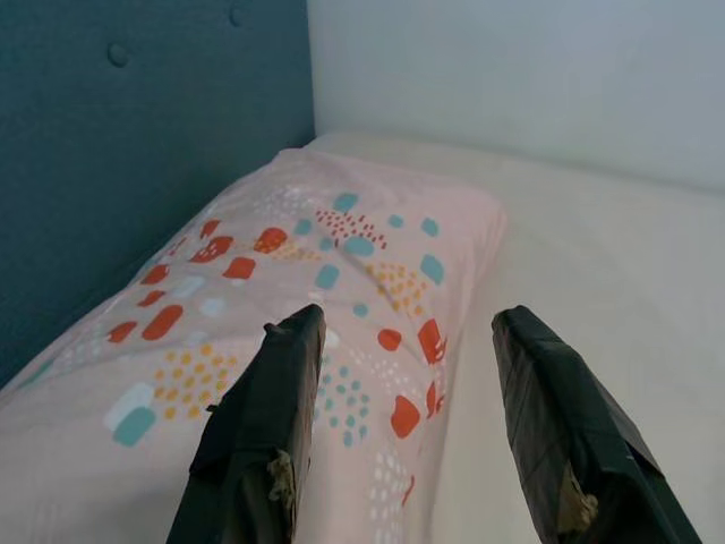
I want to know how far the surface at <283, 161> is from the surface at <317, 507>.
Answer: Around 41.1 cm.
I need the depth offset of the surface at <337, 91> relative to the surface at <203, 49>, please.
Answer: Around 30.6 cm.
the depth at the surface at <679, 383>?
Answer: Around 48.2 cm.
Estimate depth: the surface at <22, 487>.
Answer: Around 25.4 cm.
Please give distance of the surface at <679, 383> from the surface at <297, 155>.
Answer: Around 49.5 cm.
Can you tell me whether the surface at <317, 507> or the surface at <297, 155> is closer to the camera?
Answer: The surface at <317, 507>.
